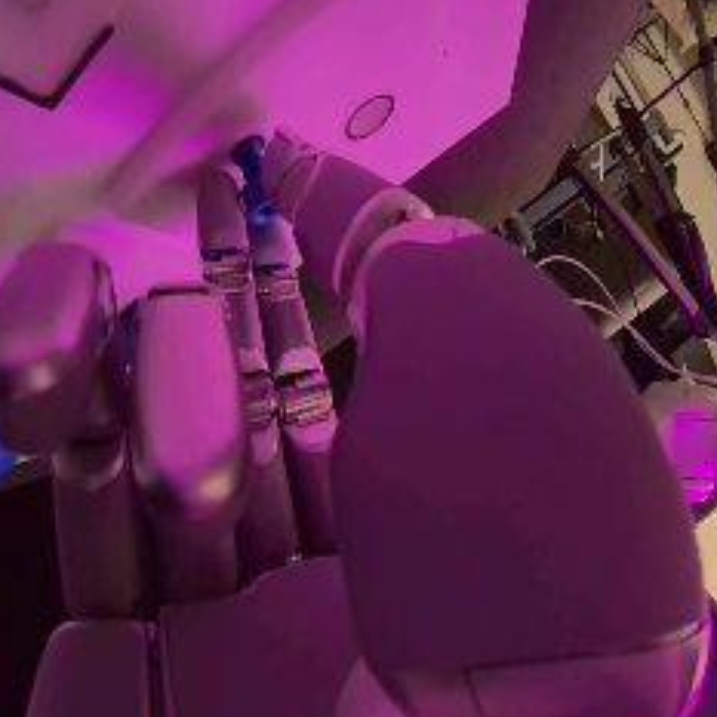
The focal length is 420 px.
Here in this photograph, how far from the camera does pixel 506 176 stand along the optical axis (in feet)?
1.298

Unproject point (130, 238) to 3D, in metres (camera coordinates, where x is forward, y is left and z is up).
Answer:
(0.133, 0.082, 0.033)

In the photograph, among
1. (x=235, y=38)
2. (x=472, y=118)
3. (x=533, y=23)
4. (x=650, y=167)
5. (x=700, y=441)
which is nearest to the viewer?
(x=235, y=38)

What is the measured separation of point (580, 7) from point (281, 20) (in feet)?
0.592

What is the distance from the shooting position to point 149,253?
0.147 metres

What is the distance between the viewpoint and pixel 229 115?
106mm

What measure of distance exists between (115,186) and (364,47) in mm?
84

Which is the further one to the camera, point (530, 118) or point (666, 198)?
point (666, 198)

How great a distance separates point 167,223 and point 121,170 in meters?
0.030

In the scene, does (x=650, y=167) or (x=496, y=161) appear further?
(x=650, y=167)

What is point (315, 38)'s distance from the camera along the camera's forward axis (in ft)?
0.325

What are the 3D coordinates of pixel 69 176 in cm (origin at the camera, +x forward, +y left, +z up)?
(9.4, 8.1, 3.8)

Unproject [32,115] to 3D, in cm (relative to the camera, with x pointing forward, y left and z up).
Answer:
(7.1, 7.6, 4.3)

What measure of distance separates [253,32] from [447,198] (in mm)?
276

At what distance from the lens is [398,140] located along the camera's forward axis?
7.28 inches

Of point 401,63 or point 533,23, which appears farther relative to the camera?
point 533,23

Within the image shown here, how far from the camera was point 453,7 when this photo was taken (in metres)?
0.123

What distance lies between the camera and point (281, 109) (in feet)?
0.383

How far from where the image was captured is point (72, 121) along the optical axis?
0.263 feet

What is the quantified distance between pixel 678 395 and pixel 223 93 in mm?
538

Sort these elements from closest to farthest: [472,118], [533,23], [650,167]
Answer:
[533,23] < [472,118] < [650,167]

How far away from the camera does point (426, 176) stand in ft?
0.877

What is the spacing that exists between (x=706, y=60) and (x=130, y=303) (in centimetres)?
75.8
